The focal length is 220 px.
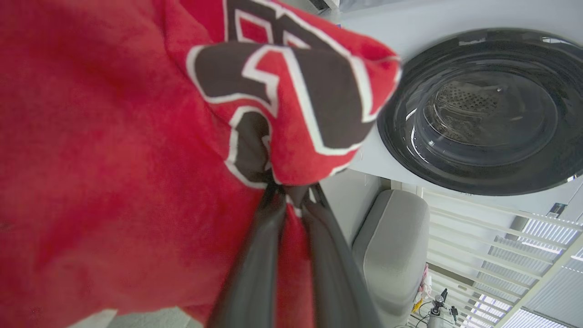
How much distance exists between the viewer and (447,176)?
2.002ft

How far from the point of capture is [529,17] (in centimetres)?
34.9

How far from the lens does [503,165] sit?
1.771 ft

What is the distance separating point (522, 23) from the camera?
13.95 inches

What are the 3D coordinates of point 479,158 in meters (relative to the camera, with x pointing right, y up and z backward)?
(0.498, 0.009, -0.570)

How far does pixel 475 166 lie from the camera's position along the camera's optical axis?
57.5 cm

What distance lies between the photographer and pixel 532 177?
49.8 centimetres

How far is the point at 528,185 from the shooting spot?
1.654 ft

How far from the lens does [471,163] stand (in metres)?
0.581

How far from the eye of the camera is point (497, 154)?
547 millimetres
